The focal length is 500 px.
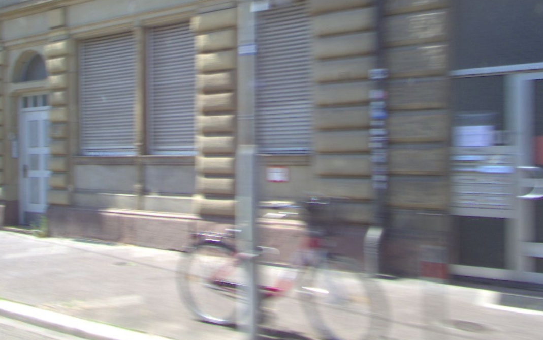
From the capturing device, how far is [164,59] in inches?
307

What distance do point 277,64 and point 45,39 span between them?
4.63 metres

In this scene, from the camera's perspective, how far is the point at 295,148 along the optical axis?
683cm

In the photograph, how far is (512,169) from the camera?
18.5ft

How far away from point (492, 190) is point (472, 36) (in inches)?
65.5

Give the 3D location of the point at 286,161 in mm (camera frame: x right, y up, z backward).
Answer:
(180, 119, -6664)

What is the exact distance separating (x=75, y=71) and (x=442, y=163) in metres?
6.21

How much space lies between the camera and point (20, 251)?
7.35 m

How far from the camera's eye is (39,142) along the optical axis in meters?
9.30

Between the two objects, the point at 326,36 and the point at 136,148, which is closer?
the point at 326,36

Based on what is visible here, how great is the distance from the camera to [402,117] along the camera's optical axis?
591 cm

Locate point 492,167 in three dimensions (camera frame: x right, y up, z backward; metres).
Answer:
(2.42, 0.03, -5.78)

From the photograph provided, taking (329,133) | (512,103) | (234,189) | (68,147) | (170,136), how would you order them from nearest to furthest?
1. (512,103)
2. (329,133)
3. (234,189)
4. (170,136)
5. (68,147)

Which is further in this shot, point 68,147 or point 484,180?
point 68,147

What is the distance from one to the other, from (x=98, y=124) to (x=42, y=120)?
163 centimetres

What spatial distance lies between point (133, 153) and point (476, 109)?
5.22 meters

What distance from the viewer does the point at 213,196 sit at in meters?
7.15

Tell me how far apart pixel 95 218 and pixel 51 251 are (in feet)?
3.06

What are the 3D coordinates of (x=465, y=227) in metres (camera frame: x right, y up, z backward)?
(2.16, -0.61, -5.88)

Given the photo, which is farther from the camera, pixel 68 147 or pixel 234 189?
pixel 68 147

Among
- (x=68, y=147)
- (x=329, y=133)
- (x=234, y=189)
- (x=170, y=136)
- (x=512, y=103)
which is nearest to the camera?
(x=512, y=103)

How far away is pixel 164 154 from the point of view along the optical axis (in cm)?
789

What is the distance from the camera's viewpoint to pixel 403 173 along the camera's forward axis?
5.95 m
